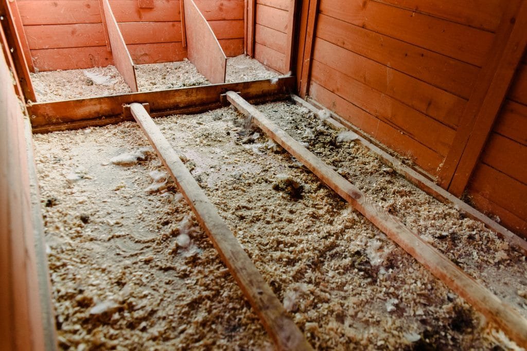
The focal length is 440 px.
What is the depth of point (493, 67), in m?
1.014
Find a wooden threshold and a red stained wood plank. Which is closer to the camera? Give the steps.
Wooden threshold: at (156, 102), depth ≈ 147.7 cm
Red stained wood plank: at (400, 56), depth ≈ 122.9 cm
Comparison: 122.9 < 147.7
Closer to the camera: red stained wood plank
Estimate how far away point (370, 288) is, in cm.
94.7
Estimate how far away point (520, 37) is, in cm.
96.0
